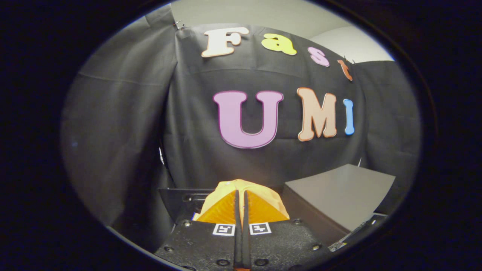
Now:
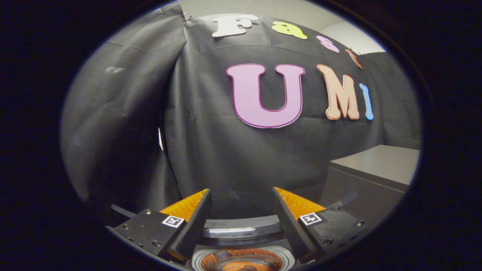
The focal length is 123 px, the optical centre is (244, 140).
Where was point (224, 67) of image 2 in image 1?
[212, 94]
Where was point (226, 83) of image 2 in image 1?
[213, 108]
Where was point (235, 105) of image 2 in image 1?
[220, 129]
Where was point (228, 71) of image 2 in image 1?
[214, 98]
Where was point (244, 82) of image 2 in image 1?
[226, 109]
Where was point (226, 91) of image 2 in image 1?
[213, 115]
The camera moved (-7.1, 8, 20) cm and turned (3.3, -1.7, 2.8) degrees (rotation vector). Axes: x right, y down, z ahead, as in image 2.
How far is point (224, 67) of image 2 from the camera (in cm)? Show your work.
In image 1: (212, 94)
Lens distortion: too large to triangulate
Estimated depth ≈ 33.5 cm
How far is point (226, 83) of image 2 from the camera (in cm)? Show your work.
In image 1: (213, 108)
Lens distortion: too large to triangulate
Estimated depth ≈ 34.3 cm
